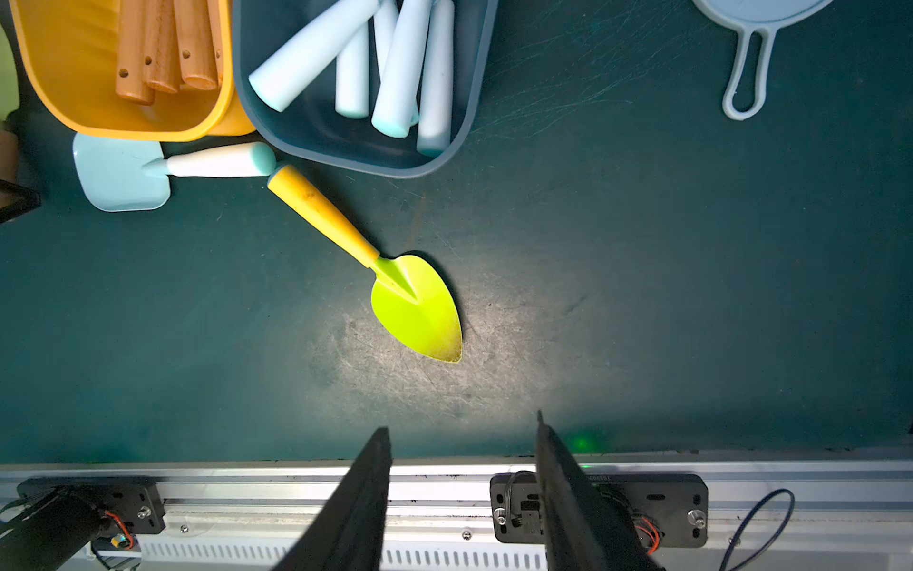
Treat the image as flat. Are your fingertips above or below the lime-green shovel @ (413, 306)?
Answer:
Below
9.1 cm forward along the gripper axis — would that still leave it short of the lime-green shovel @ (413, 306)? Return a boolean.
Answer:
True
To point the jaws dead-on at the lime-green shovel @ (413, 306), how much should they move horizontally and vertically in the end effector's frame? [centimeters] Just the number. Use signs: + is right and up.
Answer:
-4.5, -7.1
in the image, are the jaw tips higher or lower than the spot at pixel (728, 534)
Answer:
Higher
